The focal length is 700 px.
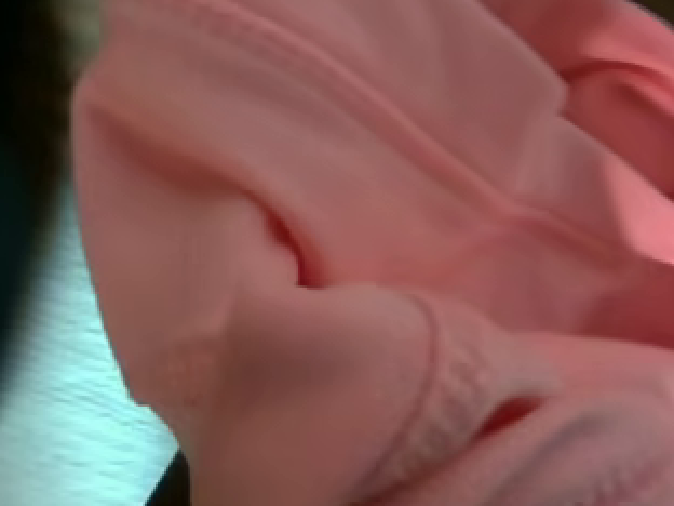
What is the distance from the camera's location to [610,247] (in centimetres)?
17.0

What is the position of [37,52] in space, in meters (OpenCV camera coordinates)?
(-0.071, -0.048, 0.157)

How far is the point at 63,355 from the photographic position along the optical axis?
18.6cm

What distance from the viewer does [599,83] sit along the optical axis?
0.543ft

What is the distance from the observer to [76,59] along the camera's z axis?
159mm

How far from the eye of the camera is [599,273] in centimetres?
17.2

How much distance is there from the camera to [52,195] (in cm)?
17.0

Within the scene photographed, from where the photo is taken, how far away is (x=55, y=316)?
18.2cm

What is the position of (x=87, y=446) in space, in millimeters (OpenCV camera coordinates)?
(-71, 55, 197)

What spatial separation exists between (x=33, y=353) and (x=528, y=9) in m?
0.15

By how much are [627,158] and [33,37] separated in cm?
14.2

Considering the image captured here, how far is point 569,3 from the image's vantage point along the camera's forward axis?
15.7 centimetres

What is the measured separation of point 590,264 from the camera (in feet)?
0.56

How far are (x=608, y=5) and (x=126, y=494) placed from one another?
0.587 ft

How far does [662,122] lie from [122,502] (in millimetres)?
175

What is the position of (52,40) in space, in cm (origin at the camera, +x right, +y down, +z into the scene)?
(-6.7, -5.1, 15.7)
